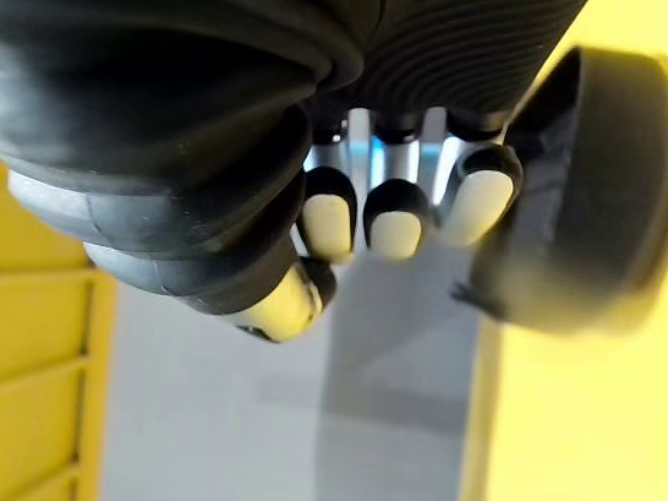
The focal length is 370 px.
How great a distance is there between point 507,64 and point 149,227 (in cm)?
7.4

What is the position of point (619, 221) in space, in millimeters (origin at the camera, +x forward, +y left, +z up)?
(162, -124, 13)

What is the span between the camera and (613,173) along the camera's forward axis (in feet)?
0.531

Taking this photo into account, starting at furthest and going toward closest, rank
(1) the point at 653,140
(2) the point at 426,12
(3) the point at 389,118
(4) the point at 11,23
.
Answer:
(1) the point at 653,140, (3) the point at 389,118, (2) the point at 426,12, (4) the point at 11,23

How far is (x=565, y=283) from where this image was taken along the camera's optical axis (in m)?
0.185

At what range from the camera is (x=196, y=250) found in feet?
0.222

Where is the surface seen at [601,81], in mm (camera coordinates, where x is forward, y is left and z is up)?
(164, -117, 74)

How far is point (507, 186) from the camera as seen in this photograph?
0.341 ft

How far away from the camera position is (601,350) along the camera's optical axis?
18.7 cm

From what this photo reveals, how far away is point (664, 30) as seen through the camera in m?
0.154

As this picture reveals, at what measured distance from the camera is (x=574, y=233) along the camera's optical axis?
174mm

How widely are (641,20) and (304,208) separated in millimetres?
179

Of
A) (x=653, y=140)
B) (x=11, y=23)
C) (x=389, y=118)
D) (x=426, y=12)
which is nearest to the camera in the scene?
(x=11, y=23)

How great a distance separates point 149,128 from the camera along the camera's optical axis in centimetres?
4.9

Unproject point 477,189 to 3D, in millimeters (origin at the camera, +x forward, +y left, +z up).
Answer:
(104, -40, 17)

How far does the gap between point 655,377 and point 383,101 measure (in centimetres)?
16.9

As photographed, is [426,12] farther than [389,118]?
No

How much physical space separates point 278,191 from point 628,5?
0.203 m

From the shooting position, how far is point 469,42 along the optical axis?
0.227 ft

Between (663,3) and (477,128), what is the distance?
5.32 inches

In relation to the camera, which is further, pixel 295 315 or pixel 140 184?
pixel 295 315

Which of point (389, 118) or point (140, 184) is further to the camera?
point (389, 118)
